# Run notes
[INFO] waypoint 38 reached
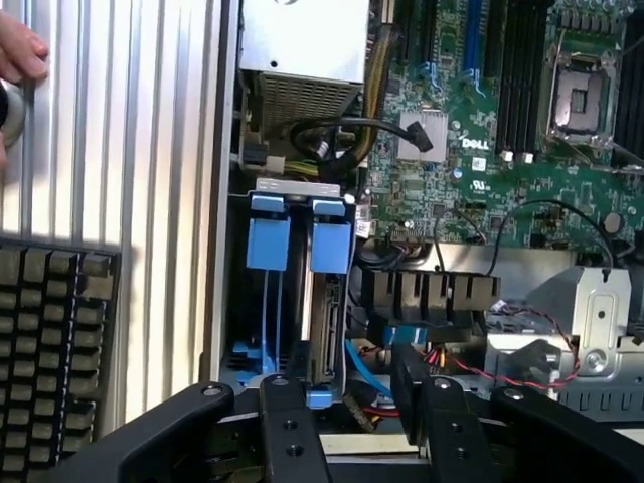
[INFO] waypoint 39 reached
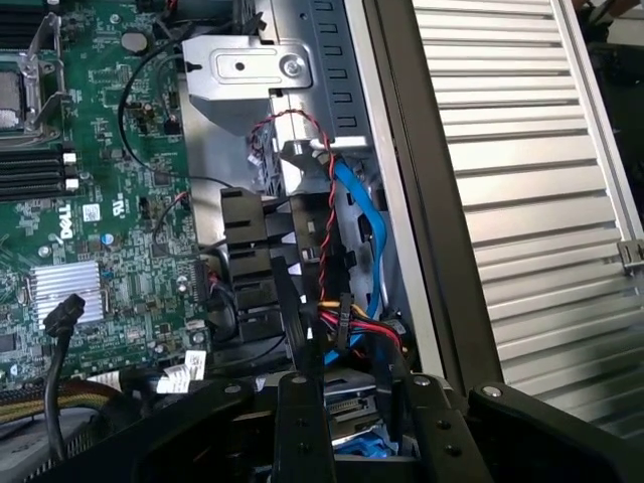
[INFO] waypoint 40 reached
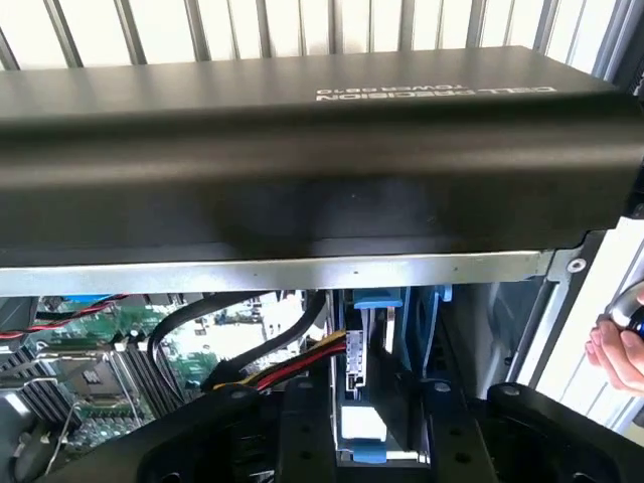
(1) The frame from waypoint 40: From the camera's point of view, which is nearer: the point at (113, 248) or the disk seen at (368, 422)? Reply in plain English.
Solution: The point at (113, 248), I think.
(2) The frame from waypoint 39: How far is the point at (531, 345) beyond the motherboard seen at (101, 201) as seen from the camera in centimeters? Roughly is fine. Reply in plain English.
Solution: The gap is 10 cm.
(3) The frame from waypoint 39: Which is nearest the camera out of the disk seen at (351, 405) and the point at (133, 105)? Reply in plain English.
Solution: Pretty sure it's the disk seen at (351, 405).
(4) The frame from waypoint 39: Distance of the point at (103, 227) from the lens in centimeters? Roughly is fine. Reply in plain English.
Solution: Looks like 30 cm.
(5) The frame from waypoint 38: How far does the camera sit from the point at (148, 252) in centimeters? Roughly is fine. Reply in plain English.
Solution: 35 cm from the camera.
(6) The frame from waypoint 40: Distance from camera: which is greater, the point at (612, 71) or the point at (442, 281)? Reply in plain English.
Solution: The point at (612, 71), it's more distant.
